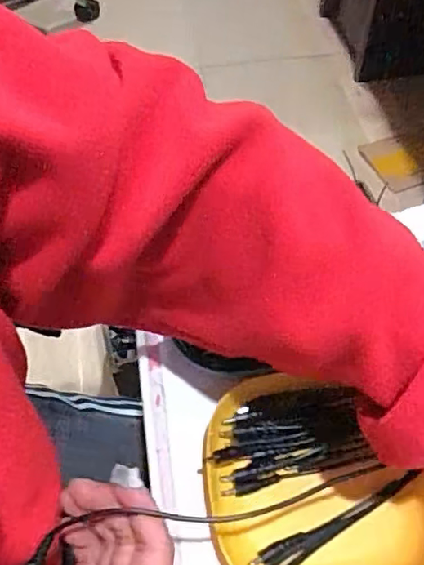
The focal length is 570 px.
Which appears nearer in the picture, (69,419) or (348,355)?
(348,355)

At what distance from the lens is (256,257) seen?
11.21 inches

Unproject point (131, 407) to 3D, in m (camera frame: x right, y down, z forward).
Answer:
(-0.073, 0.114, 0.523)

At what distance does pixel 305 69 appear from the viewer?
4.913 feet

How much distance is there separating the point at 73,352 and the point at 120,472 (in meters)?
0.62

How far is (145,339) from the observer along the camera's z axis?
1.426 feet

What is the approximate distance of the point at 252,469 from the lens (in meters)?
0.38

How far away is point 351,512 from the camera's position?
0.37 meters

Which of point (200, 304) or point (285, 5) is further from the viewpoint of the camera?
point (285, 5)

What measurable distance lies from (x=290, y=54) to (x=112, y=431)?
1284 millimetres

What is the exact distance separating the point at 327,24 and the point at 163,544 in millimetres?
1415

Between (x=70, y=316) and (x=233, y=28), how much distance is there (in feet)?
4.66

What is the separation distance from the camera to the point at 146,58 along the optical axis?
0.926ft

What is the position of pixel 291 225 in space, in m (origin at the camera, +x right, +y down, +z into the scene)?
(0.038, -0.027, 0.273)

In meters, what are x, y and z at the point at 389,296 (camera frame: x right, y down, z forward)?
(0.085, 0.007, 0.273)

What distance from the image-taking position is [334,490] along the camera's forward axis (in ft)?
1.23

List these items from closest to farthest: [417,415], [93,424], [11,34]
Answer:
[11,34] < [417,415] < [93,424]

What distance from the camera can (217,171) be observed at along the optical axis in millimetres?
271

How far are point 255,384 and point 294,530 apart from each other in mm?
96

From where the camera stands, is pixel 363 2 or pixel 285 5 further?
pixel 285 5

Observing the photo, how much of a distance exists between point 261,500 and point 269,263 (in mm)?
176

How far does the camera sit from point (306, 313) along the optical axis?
286 mm

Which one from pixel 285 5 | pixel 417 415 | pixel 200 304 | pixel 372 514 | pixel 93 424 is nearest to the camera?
pixel 417 415
